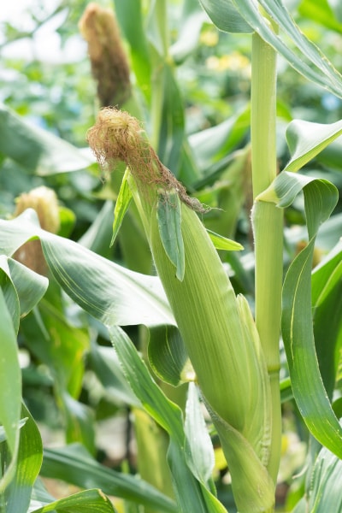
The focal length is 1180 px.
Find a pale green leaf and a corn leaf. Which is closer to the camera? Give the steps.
Pale green leaf: at (101, 478), depth ~ 120.0 cm
Corn leaf: at (168, 424), depth ~ 99.8 cm
Compare the depths: 99.8 < 120.0
Closer to the camera: corn leaf
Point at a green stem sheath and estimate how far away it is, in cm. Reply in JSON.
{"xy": [268, 228], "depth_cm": 93.4}
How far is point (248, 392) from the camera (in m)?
0.92
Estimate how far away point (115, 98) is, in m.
1.44
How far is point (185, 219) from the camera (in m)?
0.89
